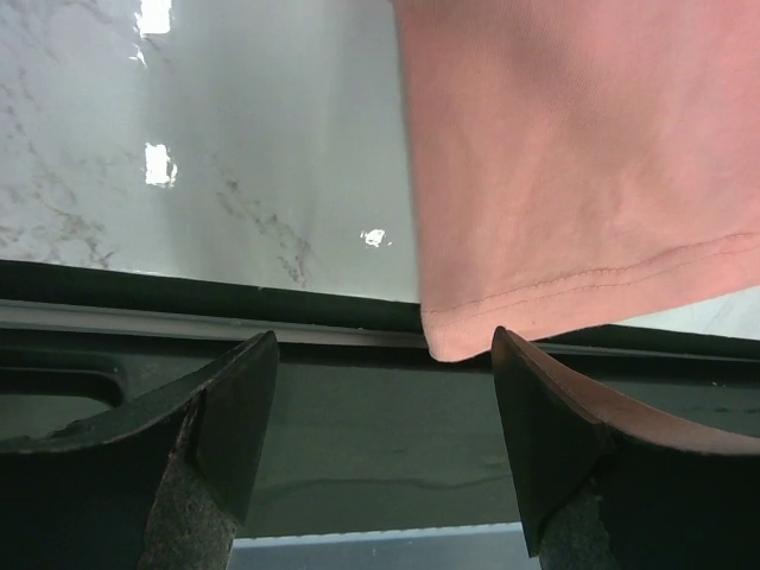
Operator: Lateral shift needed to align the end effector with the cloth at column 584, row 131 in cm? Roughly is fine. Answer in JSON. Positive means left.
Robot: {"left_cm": -6}
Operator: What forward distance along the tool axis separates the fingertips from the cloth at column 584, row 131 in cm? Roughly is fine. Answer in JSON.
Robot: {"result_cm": 4}
